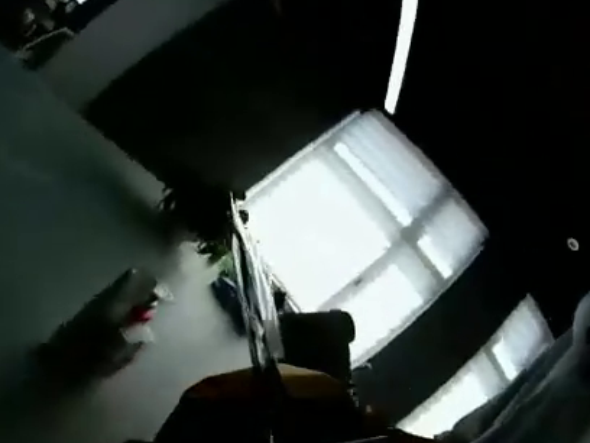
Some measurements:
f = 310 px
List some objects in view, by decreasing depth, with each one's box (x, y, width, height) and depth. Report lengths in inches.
window: [247, 113, 237, 250], 102.5 in
green potted plant: [159, 180, 85, 83], 43.0 in
red object: [124, 304, 31, 22], 13.3 in

